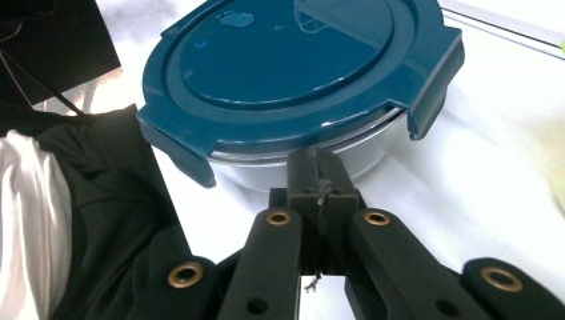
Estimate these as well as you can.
How far is point (223,20) from me, looking through this camera? approx. 0.171 m
Give me the range from the camera to point (367,18). approx. 0.129 m
For point (307,88) and point (304,184), whose distance to the camera is larger? point (307,88)
Point (72,236) and point (100,79): which is further from the camera? point (100,79)
Along the viewing direction, how far away is point (140,95)? approx. 0.262 m
